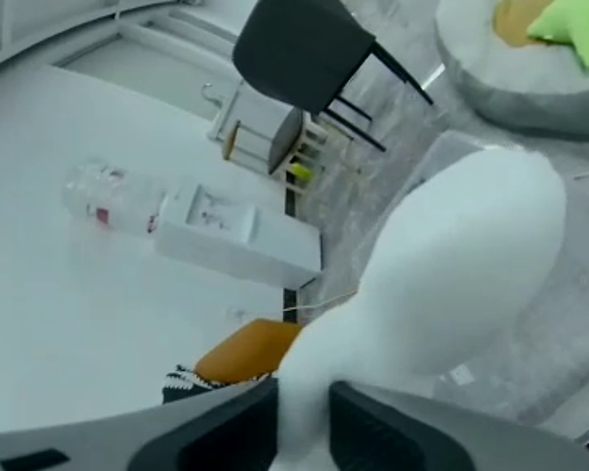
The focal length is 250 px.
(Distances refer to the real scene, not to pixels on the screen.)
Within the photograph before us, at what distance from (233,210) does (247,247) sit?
200mm

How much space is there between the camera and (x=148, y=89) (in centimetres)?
213.0

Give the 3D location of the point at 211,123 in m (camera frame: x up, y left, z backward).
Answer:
(0.959, 0.697, -1.984)

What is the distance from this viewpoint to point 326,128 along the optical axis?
1.90 metres

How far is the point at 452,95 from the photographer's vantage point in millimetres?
894

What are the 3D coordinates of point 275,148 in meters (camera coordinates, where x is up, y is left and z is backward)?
(0.503, 0.108, -1.393)

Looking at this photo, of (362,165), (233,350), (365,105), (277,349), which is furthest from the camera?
(365,105)

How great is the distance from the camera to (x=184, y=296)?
1.11m

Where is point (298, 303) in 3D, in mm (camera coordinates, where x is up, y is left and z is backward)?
(-398, -23, -1408)

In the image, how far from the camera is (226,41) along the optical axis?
348.3 cm

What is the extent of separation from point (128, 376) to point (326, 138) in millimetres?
1922

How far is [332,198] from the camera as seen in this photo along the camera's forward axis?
4.887ft

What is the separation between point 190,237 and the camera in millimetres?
1057

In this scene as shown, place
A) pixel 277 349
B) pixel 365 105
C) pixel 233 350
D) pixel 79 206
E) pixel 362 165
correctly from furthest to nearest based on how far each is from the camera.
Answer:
pixel 365 105, pixel 362 165, pixel 79 206, pixel 233 350, pixel 277 349

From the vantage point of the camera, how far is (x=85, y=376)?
2.283 feet

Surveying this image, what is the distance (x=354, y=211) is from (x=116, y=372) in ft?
4.28

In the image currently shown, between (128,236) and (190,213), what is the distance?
39.4 centimetres

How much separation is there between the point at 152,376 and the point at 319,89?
1.33 meters

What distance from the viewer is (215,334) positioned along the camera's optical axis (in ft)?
3.54

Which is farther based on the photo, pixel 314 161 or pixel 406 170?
pixel 314 161

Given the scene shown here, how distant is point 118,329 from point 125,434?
3.696ft

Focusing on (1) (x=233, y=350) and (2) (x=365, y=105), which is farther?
(2) (x=365, y=105)

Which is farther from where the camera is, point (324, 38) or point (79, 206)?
point (79, 206)
